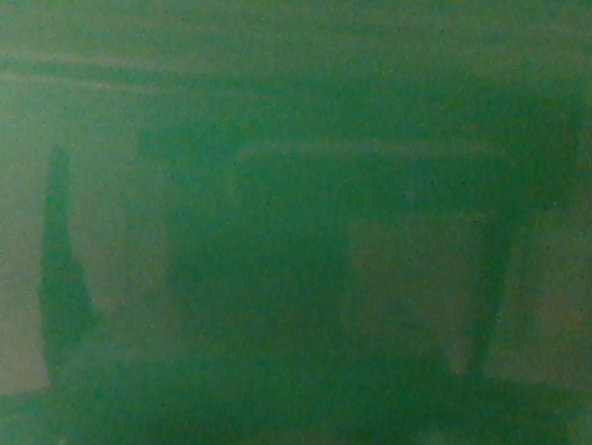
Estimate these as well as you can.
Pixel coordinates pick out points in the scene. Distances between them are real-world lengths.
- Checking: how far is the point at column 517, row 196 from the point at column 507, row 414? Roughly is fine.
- about 33 mm
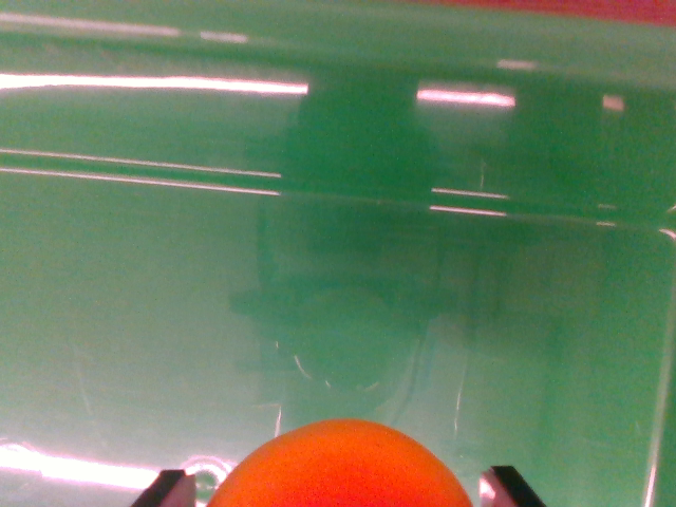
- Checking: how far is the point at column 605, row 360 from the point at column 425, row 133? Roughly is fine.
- about 110 mm
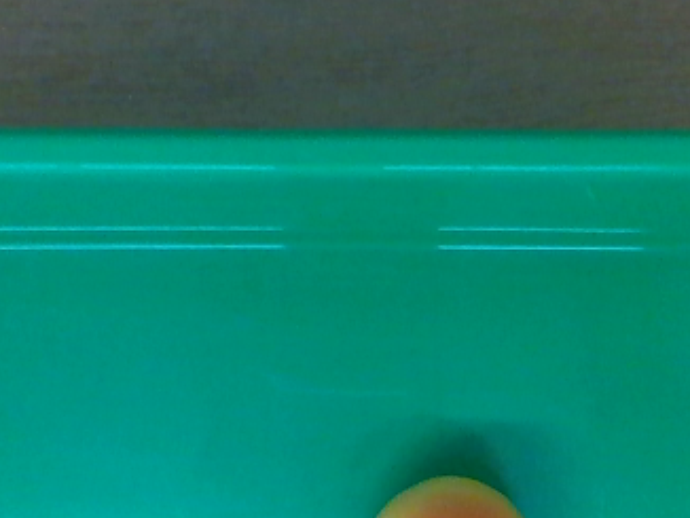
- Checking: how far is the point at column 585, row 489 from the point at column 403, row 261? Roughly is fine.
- about 107 mm
